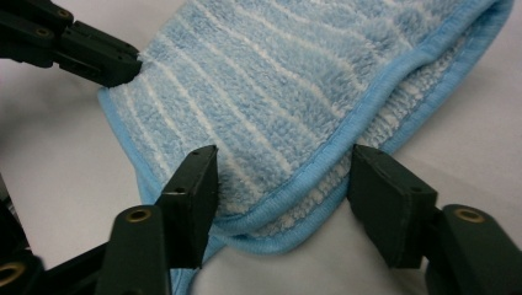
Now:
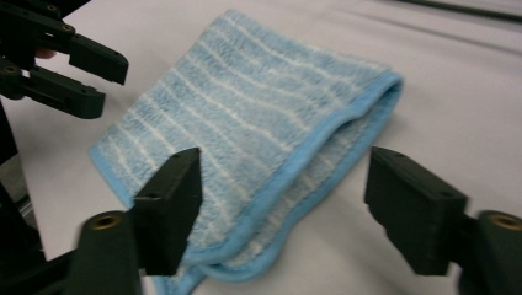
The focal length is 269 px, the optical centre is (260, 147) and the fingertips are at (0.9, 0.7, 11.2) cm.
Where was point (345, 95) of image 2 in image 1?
[414, 29]
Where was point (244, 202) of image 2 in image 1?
[285, 173]
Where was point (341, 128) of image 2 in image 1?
[409, 75]
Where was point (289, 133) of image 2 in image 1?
[343, 93]
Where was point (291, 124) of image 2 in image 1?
[345, 81]
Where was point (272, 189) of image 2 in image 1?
[319, 164]
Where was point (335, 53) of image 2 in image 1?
out of view
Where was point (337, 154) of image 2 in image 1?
[403, 107]
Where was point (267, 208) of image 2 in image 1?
[311, 184]
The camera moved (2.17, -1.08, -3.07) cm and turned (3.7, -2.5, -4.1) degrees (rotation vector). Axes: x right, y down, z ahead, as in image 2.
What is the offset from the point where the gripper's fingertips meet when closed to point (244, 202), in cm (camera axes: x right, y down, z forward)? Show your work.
Same point in image 1: (285, 173)
Lens distortion: small
Corrected for the turn = (285, 173) rotated by (-3.7, 2.5, 4.1) degrees = (295, 193)
Parallax in x = 295 − 244 = 51 px
Pixels from centre = 295 − 260 = 35 px
Depth = (focal length × move right − pixels from centre × move ahead) ÷ parallax = (269 × 2.17 − 35 × (-3.07)) ÷ 51 = (583.73 − (-107.45)) ÷ 51 = 691.18 ÷ 51 = 13.6 cm
Right of the camera = (x − centre x) × depth ÷ focal length = (244 − 260) × 13.6 ÷ 269 = -0.8 cm
Down from the camera = (y − centre y) × depth ÷ focal length = (202 − 147) × 13.6 ÷ 269 = 2.8 cm
Offset = (right, down, depth) − fingertips = (-0.8, 2.8, 13.6) − (0.9, 0.7, 11.2) = (-1.7, 2.1, 2.4) cm
Between the fingers? no
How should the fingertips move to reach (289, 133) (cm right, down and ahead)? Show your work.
Same point in image 1: (343, 93)
Lens distortion: small
Corrected for the turn = (343, 93) rotated by (-3.7, 2.5, 4.1) degrees = (358, 117)
Parallax in x = 358 − 289 = 69 px
Pixels from centre = 358 − 260 = 98 px
Depth = (focal length × move right − pixels from centre × move ahead) ÷ parallax = (269 × 2.17 − 98 × (-3.07)) ÷ 69 = (583.73 − (-300.86)) ÷ 69 = 884.59 ÷ 69 = 12.8 cm
Right of the camera = (x − centre x) × depth ÷ focal length = (289 − 260) × 12.8 ÷ 269 = 1.4 cm
Down from the camera = (y − centre y) × depth ÷ focal length = (133 − 147) × 12.8 ÷ 269 = -0.7 cm
Offset = (right, down, depth) − fingertips = (1.4, -0.7, 12.8) − (0.9, 0.7, 11.2) = (0.5, -1.4, 1.6) cm
Between the fingers? no
